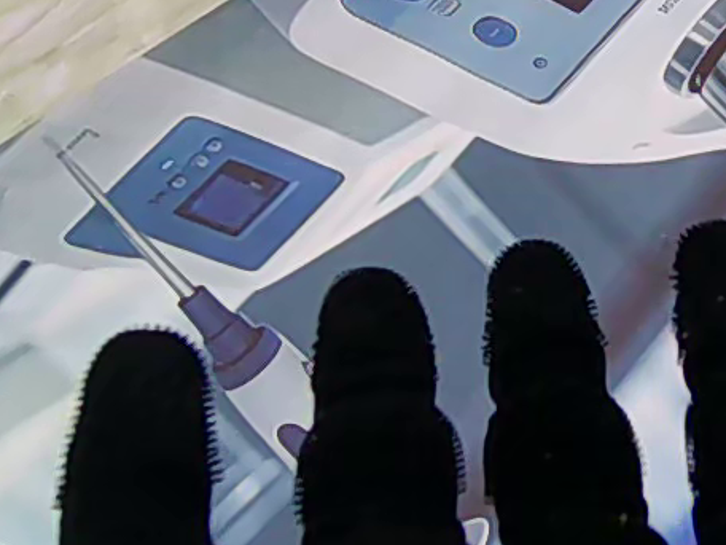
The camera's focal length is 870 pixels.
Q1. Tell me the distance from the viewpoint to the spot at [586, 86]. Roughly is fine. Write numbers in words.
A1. twenty-five inches

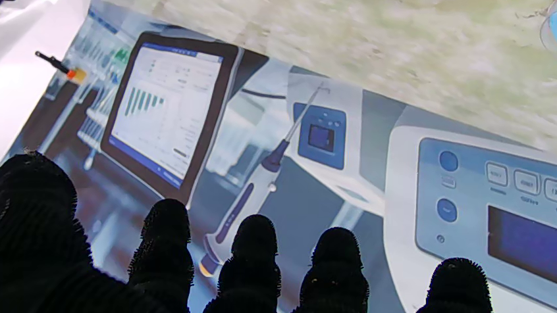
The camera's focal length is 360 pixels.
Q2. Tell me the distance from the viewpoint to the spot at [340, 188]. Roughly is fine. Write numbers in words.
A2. twenty-three inches

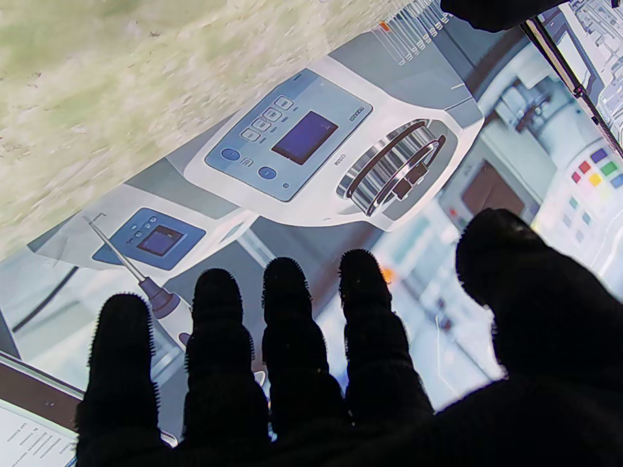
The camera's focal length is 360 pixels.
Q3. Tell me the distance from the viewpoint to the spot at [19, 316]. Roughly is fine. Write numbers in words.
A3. eighteen inches

